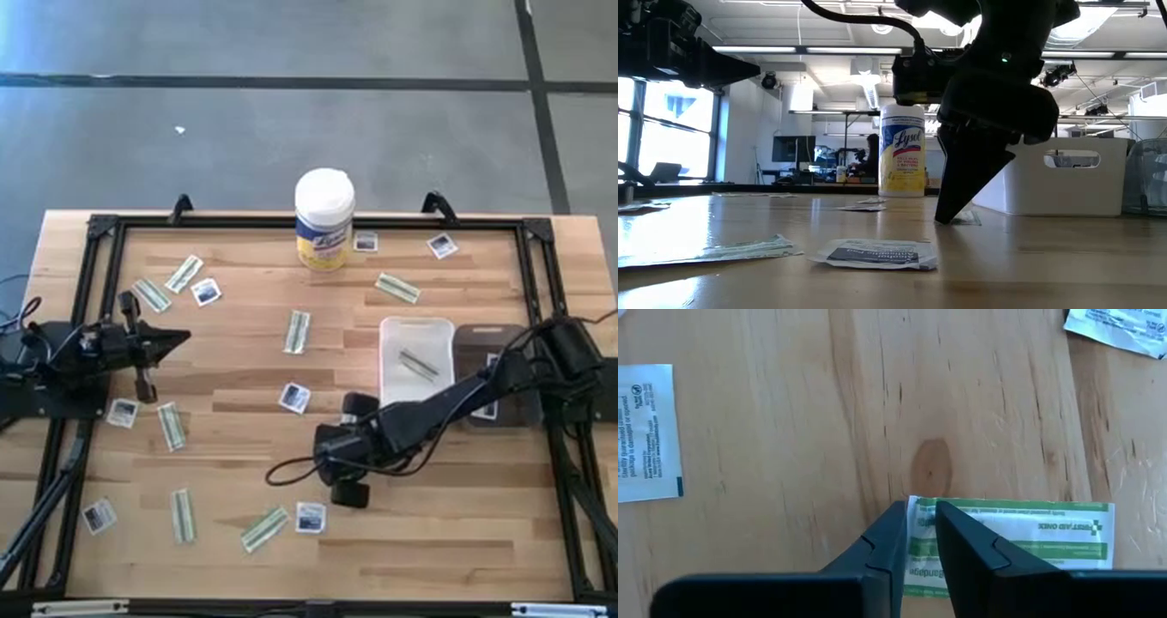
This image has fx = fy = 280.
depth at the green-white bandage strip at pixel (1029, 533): 11.0 centimetres
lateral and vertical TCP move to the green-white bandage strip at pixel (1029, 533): 4.3 centimetres to the right / 0.9 centimetres down
